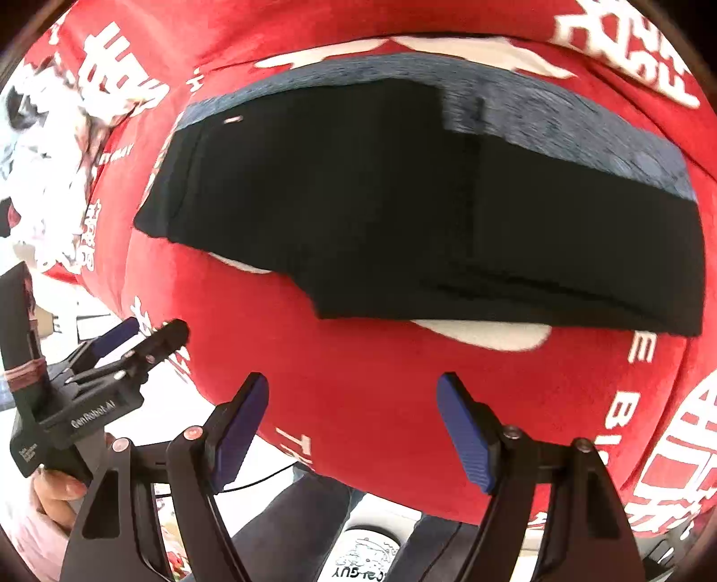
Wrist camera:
camera distance difference pixel [271, 207] vs pixel [455, 198]: 5.4cm
estimated depth of pixel [311, 131]: 17.2cm
pixel [263, 239] depth from viewpoint: 19.6cm
pixel [338, 289] depth from viewpoint: 16.5cm
